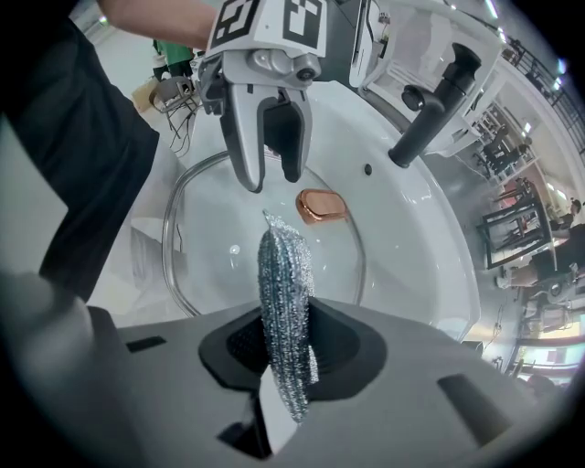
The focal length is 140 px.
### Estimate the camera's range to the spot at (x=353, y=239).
Roughly 291 mm.

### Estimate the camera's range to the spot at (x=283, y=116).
Roughly 142 mm.

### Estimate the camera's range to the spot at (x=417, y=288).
Roughly 166 mm.

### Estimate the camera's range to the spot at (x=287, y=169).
Roughly 182 mm.

